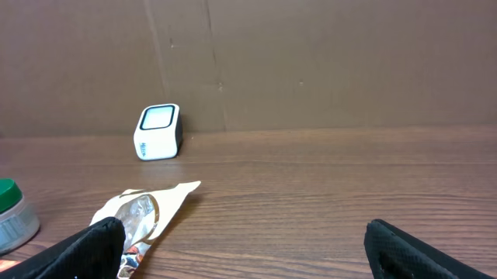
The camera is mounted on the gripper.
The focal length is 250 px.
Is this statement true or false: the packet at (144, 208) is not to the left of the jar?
True

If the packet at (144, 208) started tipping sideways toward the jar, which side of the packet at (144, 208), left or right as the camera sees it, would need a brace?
Left

